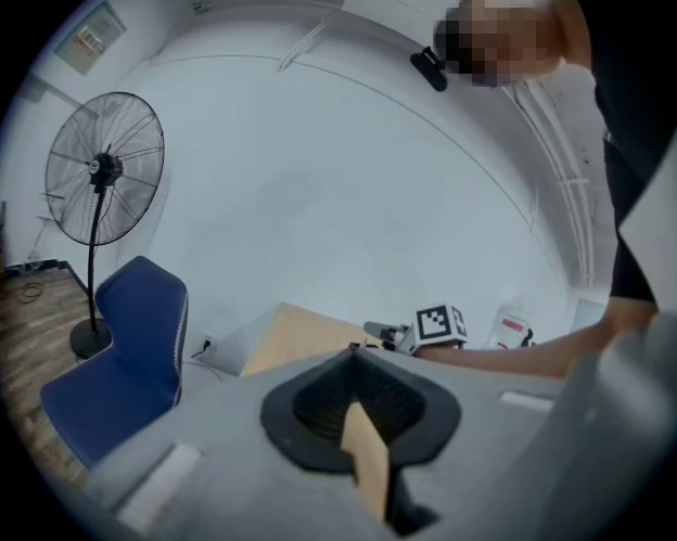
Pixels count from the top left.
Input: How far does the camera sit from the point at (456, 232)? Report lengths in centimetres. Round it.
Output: 91 cm
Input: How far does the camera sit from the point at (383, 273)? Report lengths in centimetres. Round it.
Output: 85 cm
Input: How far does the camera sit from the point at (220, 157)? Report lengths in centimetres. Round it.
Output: 65 cm
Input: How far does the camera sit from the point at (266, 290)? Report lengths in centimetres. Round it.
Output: 76 cm
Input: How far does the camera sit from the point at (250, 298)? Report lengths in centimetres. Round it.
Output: 75 cm
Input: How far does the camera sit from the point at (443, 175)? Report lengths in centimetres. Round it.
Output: 85 cm
